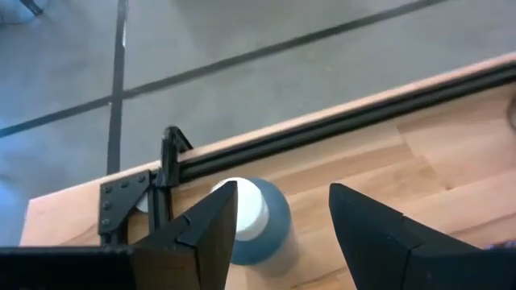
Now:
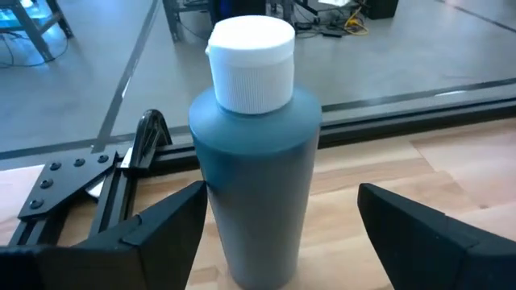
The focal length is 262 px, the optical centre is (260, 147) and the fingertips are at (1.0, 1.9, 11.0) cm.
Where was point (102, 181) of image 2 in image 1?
[146, 197]
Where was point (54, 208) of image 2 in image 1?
[120, 224]
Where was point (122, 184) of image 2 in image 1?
[162, 199]
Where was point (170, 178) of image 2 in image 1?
[195, 184]
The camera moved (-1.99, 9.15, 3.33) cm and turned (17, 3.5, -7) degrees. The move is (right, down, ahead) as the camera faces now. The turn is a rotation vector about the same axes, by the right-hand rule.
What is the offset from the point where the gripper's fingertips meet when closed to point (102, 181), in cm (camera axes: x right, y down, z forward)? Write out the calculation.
In image 1: (146, 197)
Lens distortion: small
Corrected for the turn = (146, 197) rotated by (-17, -3.5, 7) degrees = (102, 270)
Shift in y = 270 − 181 = 89 px
Pixels from centre = 270 − 147 = 123 px
Depth = (focal length × move down − pixels from centre × move ahead) / shift = (262 × 9.15 − 123 × 3.33) / 89 = (2397.3 − 409.59) / 89 = 1987.71 / 89 = 22.3 cm
Right of the camera = (x − centre x) × depth / focal length = (102 − 260) × 22.3 / 262 = -13.4 cm
Down from the camera = (y − centre y) × depth / focal length = (181 − 147) × 22.3 / 262 = 2.9 cm
From the fingertips = (right, down, depth) − fingertips = (-13.4, 2.9, 22.3) − (1.0, 1.9, 11.0) = (-14.4, 1.0, 11.3) cm
Would the fingertips close on that exact spot? no
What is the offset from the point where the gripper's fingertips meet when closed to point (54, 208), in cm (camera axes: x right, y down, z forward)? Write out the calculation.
In image 1: (120, 224)
Lens distortion: small
Corrected for the turn = (120, 224) rotated by (-17, -3.5, 7) degrees = (62, 301)
Shift in y = 301 − 208 = 93 px
Pixels from centre = 301 − 147 = 154 px
Depth = (focal length × move down − pixels from centre × move ahead) / shift = (262 × 9.15 − 154 × 3.33) / 93 = (2397.3 − 512.82) / 93 = 1884.48 / 93 = 20.3 cm
Right of the camera ≈ -16.2 cm
Down from the camera ≈ 4.8 cm
From the fingertips = (right, down, depth) − fingertips = (-16.2, 4.8, 20.3) − (1.0, 1.9, 11.0) = (-17.2, 2.9, 9.3) cm
Would the fingertips close on that exact spot? no
